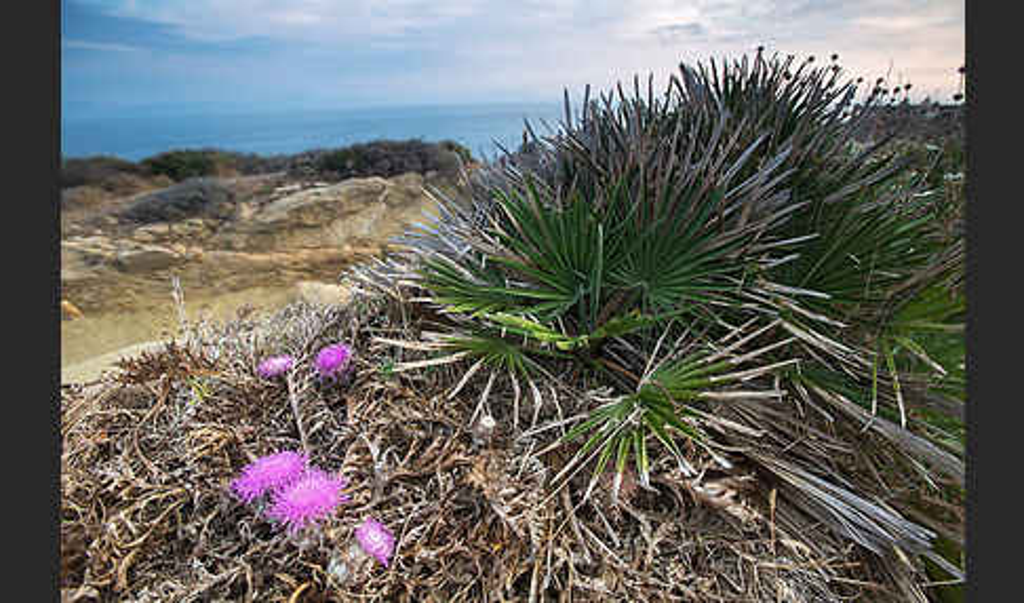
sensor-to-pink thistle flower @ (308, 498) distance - 16 inches
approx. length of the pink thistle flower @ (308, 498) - 2 inches
